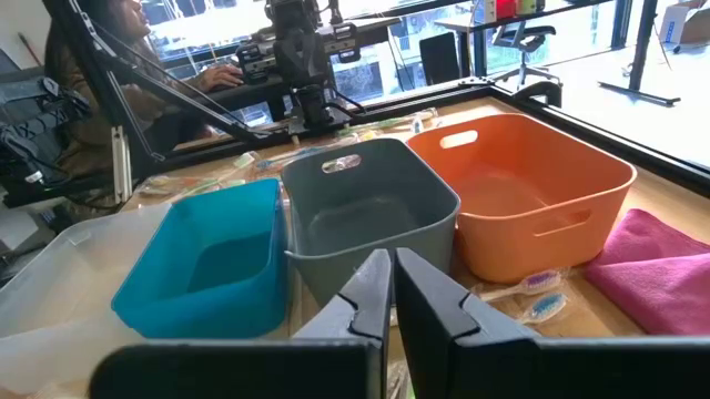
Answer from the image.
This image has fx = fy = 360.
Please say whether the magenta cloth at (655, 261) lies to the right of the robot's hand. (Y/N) Y
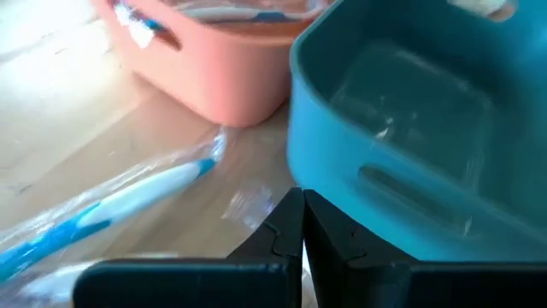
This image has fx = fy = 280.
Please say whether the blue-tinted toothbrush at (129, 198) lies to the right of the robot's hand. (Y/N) N
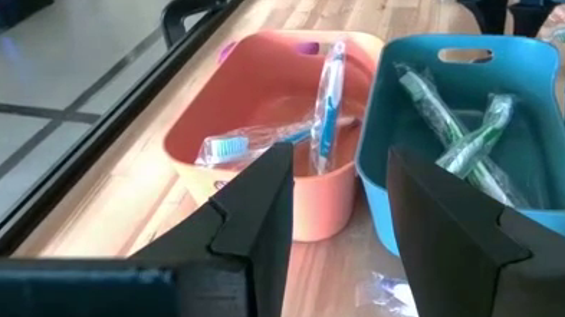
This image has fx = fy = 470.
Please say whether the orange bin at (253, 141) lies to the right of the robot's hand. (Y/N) N
